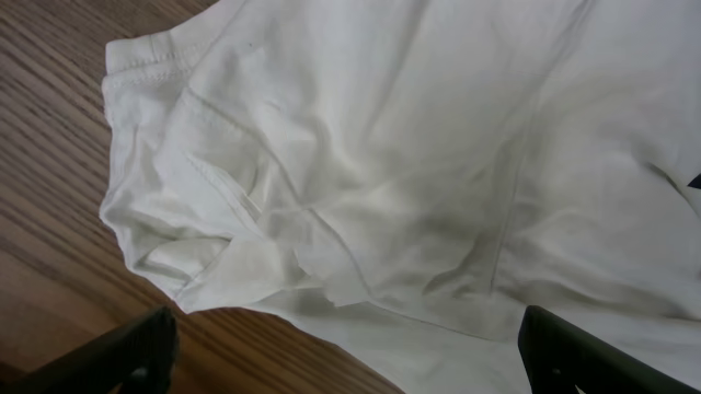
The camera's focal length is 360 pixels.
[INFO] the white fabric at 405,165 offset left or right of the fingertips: right: 28 mm
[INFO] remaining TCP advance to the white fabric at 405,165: 96 mm
